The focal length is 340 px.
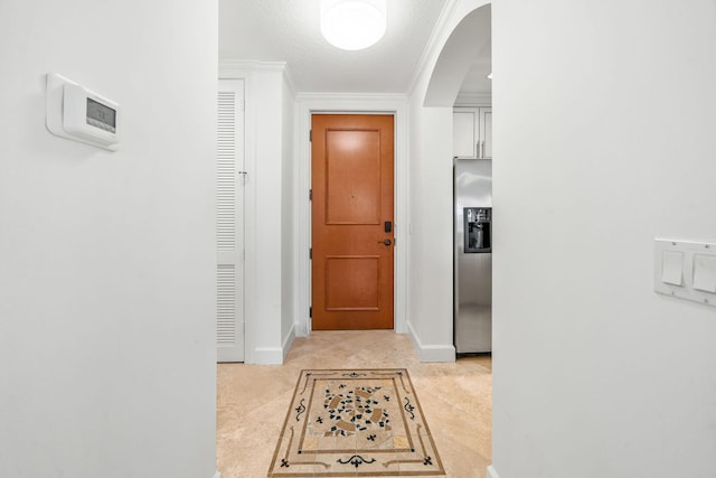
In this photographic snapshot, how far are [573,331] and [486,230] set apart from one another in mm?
2030

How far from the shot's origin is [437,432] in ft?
6.07

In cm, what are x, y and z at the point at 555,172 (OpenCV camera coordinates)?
(59, -20, 102)

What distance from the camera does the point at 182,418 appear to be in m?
1.12

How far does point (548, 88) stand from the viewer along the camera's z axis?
1.05 m

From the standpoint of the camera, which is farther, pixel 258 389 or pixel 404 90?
pixel 404 90

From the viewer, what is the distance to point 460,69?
7.93ft

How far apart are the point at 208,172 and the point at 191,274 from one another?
40 cm

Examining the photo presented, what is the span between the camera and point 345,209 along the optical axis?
3592mm

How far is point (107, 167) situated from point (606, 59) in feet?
3.94

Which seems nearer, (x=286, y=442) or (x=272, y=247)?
(x=286, y=442)

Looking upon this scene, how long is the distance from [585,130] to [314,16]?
1920mm

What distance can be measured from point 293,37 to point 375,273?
2.26 meters

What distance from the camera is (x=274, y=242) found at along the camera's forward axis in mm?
2861

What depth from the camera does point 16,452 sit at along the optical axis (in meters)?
0.58

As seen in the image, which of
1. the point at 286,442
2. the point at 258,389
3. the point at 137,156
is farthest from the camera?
the point at 258,389

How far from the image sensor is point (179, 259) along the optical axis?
3.61ft

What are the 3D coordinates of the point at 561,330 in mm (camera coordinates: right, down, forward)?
(600, 271, 1005)

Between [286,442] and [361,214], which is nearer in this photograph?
[286,442]

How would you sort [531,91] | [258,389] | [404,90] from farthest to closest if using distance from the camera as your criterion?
[404,90]
[258,389]
[531,91]

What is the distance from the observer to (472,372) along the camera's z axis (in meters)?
2.64

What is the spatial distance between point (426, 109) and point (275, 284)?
1939 mm

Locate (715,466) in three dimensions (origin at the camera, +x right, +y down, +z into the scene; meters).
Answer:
(0.62, 0.40, 0.59)
